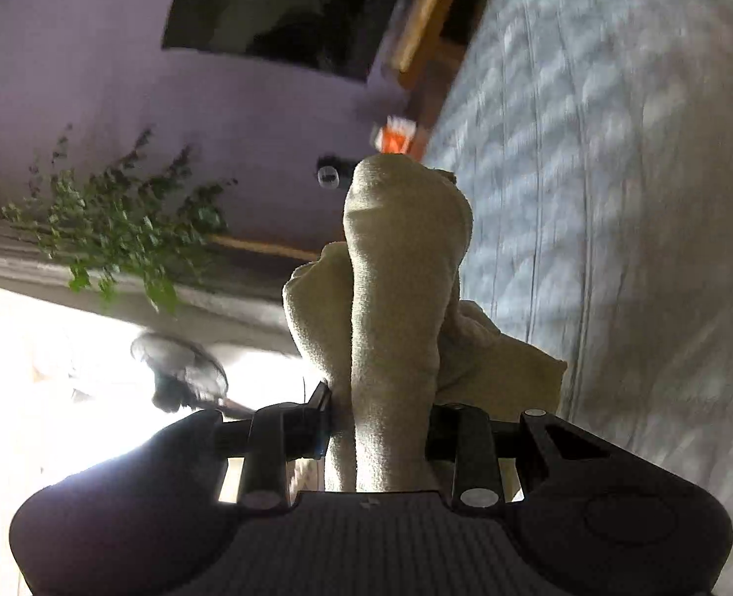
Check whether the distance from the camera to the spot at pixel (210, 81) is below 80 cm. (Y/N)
N
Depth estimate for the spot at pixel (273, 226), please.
~147.4 cm
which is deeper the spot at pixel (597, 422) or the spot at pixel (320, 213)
the spot at pixel (320, 213)
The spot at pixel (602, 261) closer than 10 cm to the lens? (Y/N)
N
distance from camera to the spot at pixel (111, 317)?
~117.9 cm
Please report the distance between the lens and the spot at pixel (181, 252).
~107.5 cm
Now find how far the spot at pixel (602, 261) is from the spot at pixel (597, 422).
~9.4 cm
